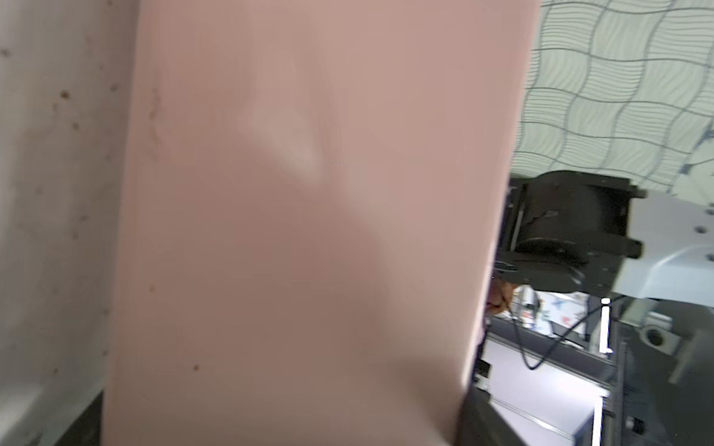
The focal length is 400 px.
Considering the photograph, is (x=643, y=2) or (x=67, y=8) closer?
(x=67, y=8)

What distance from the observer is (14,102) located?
0.055 metres

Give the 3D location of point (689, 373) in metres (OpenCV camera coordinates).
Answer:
(0.525, 0.220, 0.798)

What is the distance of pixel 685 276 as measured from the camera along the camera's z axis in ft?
1.097

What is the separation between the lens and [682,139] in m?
0.613

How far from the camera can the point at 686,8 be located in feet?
1.642

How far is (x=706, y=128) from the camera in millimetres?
595

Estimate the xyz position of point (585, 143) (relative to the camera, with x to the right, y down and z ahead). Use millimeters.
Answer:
(329, -115, 658)

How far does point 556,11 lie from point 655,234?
0.329 m

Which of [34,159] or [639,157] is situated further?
[639,157]

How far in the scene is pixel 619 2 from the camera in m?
0.512

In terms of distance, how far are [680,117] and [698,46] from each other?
0.093m

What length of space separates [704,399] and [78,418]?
0.896m

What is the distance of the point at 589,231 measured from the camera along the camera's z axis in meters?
0.345

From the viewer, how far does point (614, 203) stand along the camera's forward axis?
1.157 feet

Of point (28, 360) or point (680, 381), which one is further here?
point (680, 381)

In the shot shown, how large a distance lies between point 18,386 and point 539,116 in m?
0.691

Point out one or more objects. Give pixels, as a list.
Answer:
- pink rectangular eyeglass case (307, 163)
